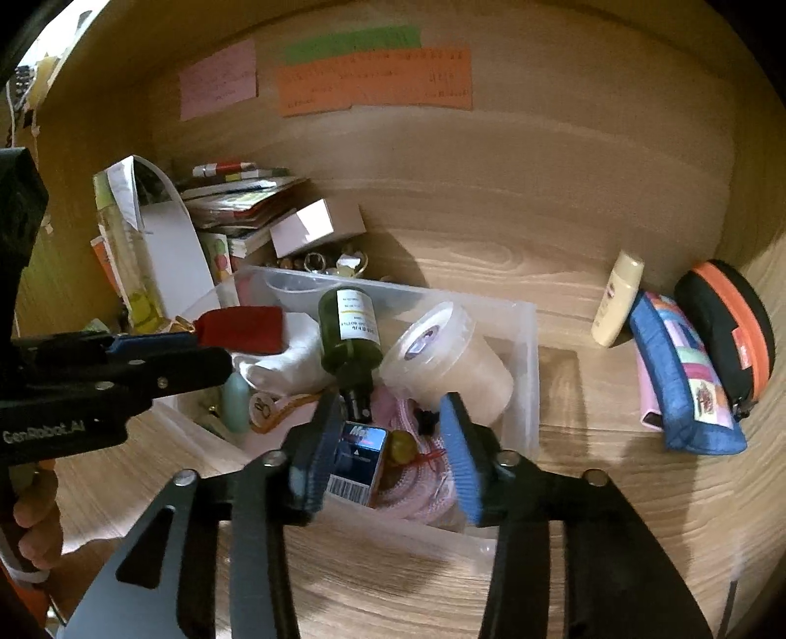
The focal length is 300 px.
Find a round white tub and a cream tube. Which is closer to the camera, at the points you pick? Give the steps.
Round white tub: at (442, 359), depth ≈ 15.2 cm
Cream tube: at (617, 305), depth ≈ 23.4 cm
Comparison: 15.2 < 23.4
Answer: round white tub
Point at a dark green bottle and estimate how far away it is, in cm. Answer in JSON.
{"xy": [350, 332], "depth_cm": 18.5}
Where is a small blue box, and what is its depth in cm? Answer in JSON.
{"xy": [359, 457], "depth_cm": 14.1}
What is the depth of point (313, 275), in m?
0.242
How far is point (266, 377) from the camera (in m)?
0.162
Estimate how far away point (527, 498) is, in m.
0.061
